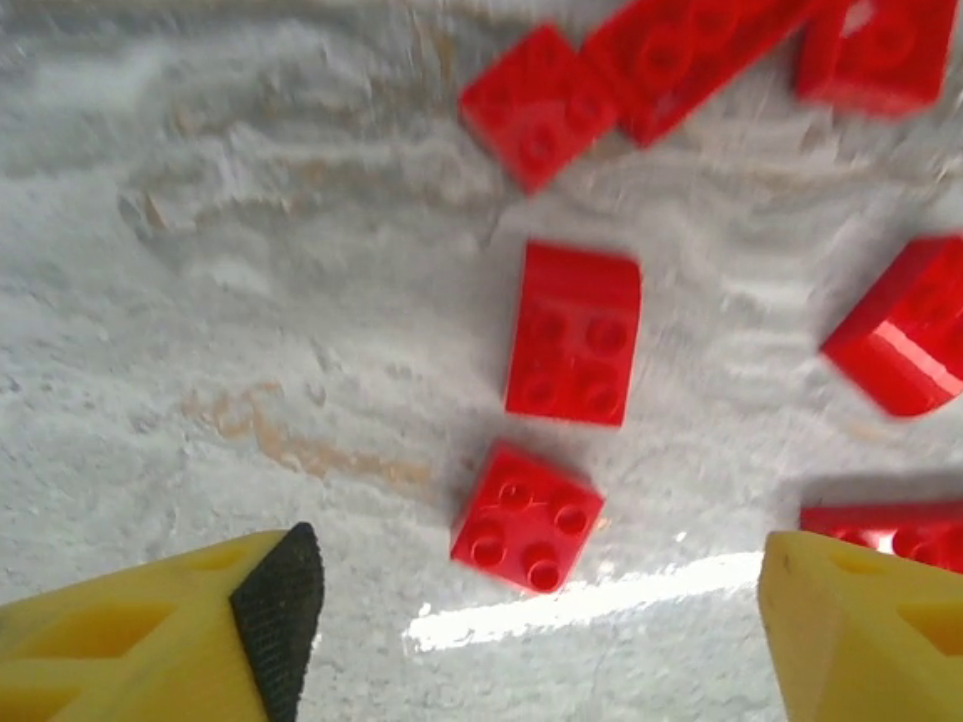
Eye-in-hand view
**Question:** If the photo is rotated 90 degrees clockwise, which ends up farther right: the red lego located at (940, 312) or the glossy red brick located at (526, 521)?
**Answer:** the red lego

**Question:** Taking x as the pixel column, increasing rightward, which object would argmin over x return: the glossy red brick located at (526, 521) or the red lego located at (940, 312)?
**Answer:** the glossy red brick

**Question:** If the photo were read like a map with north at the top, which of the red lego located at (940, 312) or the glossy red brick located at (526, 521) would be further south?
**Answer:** the glossy red brick

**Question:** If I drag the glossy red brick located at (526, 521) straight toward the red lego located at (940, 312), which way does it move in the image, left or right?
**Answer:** right

